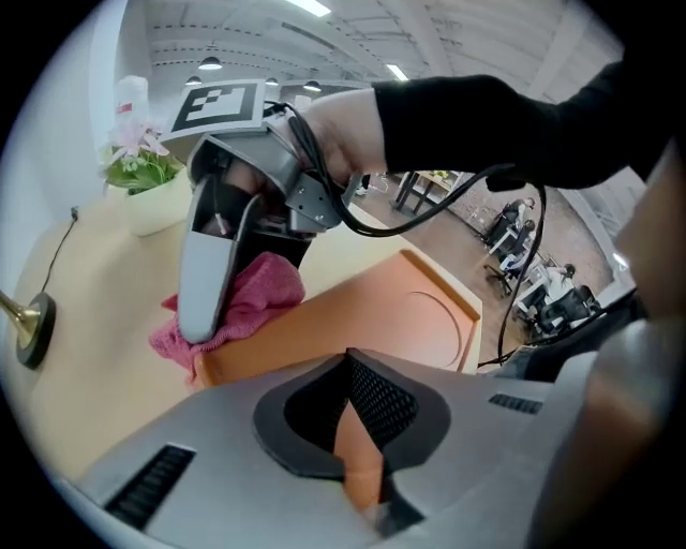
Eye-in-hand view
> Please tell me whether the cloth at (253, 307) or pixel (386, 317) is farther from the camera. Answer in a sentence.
From the camera's viewpoint, the farther of the cloth at (253, 307) and pixel (386, 317) is pixel (386, 317).
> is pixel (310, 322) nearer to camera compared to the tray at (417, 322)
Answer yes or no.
yes
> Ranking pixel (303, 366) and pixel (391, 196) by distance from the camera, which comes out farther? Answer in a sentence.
Of pixel (303, 366) and pixel (391, 196), the more distant from the viewpoint is pixel (391, 196).
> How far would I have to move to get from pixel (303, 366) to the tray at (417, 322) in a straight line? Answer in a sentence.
Measured point to point, pixel (303, 366) and the tray at (417, 322) are 11.7 centimeters apart.
